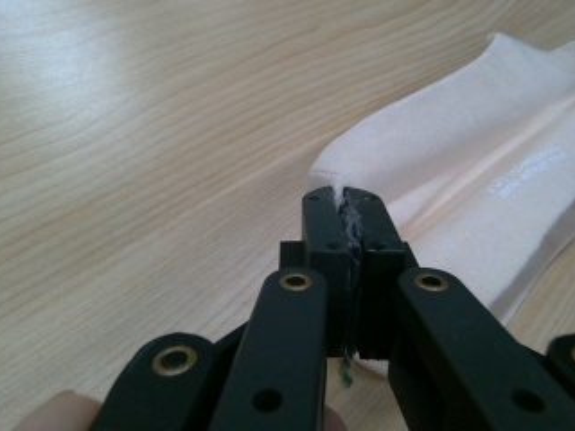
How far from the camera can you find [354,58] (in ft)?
0.793

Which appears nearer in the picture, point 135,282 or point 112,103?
point 135,282

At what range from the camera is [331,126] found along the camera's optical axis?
7.97 inches

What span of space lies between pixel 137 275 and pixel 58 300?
1.01 inches

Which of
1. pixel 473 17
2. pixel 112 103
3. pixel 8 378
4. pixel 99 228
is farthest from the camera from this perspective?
pixel 473 17

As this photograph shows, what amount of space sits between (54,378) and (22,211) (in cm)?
6.6

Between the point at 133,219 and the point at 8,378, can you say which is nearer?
the point at 8,378

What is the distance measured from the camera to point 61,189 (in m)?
0.157

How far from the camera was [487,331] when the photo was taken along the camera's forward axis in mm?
58

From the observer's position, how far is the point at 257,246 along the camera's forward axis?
0.510ft

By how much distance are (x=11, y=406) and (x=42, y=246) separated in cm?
5.3

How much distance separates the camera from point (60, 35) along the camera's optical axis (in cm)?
21.1

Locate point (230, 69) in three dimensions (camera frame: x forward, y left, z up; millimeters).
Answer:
(217, 31, 81)

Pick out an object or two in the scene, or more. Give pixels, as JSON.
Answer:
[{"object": "sock", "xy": [495, 169]}]

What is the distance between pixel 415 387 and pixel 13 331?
0.405ft

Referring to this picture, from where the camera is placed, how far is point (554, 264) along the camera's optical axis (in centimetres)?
17.2

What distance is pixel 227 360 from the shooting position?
64 mm

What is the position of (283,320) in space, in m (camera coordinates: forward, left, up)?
(0.062, 0.001, -0.017)
